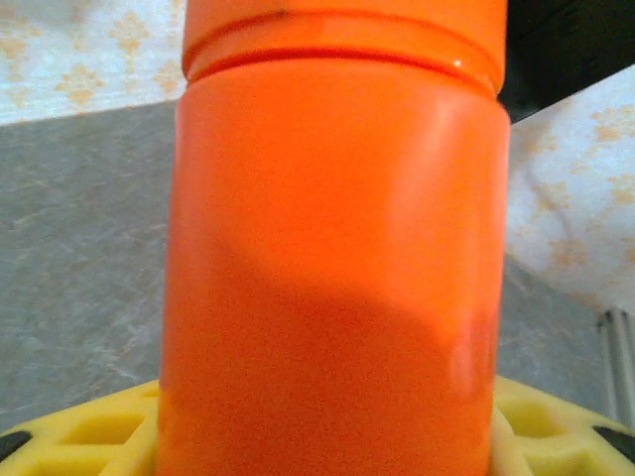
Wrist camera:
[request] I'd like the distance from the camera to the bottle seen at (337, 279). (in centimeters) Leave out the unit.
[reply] 4.9
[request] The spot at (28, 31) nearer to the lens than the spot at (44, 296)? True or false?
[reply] false
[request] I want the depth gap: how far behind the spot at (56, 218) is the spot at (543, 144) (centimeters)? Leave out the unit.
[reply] 20.7
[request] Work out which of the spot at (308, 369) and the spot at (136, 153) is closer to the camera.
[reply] spot at (308, 369)
